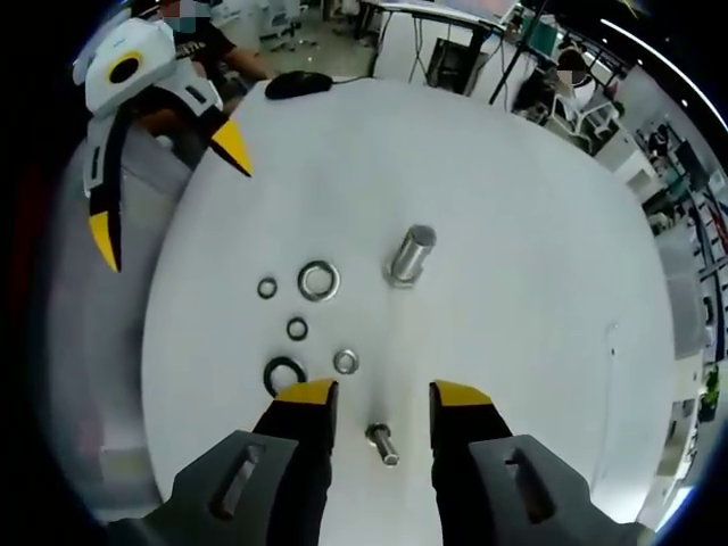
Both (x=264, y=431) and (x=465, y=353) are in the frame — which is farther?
(x=465, y=353)

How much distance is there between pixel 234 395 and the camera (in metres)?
0.156

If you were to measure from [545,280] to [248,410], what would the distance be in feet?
1.061

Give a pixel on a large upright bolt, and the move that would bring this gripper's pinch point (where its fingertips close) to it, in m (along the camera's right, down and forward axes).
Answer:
[408, 253], offset (0.020, -0.078, 0.033)

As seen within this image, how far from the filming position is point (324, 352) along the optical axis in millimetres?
179

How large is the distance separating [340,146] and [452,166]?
13.7 cm

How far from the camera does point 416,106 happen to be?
308 millimetres

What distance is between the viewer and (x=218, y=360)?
6.44 inches

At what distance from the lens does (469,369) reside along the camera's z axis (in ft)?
0.611

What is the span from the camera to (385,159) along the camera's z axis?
9.97 inches

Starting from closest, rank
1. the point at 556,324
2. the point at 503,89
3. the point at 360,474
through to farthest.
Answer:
the point at 360,474 → the point at 556,324 → the point at 503,89

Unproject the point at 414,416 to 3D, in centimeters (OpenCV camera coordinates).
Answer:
(3.3, 11.1, 16.8)

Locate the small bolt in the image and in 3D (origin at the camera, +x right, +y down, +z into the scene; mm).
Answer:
[381,443], at (5, 106, 129)

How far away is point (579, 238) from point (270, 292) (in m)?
0.412

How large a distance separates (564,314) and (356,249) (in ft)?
0.818

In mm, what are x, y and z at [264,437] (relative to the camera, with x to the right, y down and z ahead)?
(-36, 53, 61)

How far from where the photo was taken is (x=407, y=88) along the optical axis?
33.1 cm

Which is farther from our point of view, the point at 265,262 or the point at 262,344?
the point at 265,262

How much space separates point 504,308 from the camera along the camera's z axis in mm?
209
